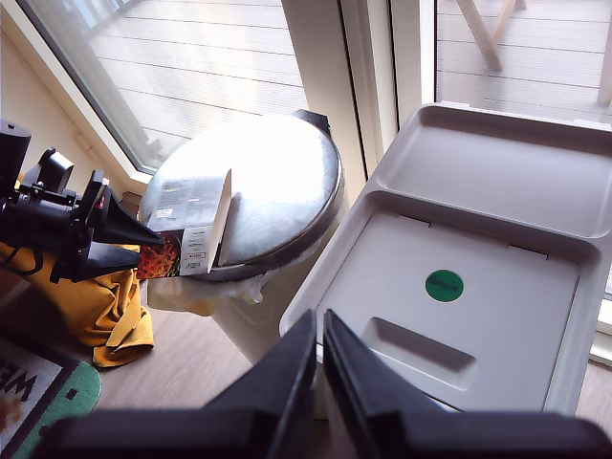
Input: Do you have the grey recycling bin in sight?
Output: yes
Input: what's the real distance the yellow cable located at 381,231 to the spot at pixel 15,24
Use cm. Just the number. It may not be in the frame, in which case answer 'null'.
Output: null
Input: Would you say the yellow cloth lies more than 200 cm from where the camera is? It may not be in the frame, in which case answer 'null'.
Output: no
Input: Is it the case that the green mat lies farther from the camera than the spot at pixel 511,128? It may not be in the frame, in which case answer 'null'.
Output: yes
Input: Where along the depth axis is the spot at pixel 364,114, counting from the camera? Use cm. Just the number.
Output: 75.2
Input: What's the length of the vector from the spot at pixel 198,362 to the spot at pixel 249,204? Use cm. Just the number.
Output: 69.8
